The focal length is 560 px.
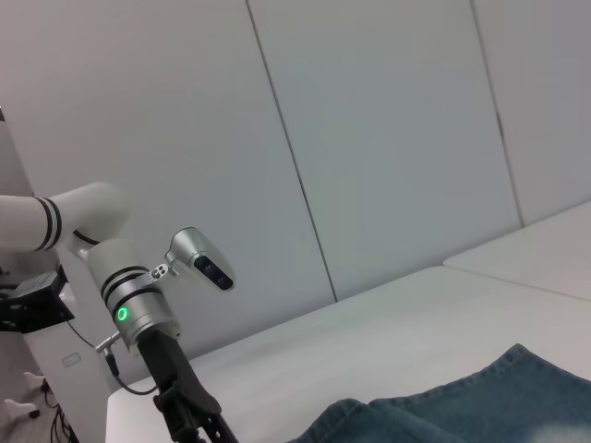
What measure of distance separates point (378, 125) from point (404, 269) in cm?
25.6

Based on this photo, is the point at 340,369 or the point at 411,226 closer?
the point at 340,369

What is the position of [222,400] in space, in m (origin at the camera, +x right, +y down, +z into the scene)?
(-0.098, 0.219, 0.693)

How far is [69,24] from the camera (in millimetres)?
801

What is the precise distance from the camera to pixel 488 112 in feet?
3.292

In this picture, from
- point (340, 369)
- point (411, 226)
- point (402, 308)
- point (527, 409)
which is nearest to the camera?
point (527, 409)

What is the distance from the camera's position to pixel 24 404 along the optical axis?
266.4cm

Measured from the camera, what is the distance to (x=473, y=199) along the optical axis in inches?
39.99

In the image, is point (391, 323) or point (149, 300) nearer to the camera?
point (149, 300)

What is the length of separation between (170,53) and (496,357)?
0.617 meters

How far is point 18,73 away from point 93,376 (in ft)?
4.139

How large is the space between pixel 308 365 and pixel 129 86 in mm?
481

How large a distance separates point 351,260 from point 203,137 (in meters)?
0.323

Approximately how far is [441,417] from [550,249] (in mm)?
473

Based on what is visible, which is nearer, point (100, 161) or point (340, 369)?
point (340, 369)

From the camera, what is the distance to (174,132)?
85.7cm

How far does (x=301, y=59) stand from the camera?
90.0 cm

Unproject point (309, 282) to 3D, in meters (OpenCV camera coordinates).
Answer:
(0.014, 0.102, 0.945)

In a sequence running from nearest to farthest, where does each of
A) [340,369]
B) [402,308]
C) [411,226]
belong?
1. [340,369]
2. [402,308]
3. [411,226]

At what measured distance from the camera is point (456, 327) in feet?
2.282

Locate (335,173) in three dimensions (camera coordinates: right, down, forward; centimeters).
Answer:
(5.7, -8.4, 93.7)

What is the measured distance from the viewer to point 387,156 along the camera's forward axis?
3.150ft

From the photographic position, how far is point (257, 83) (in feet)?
2.901
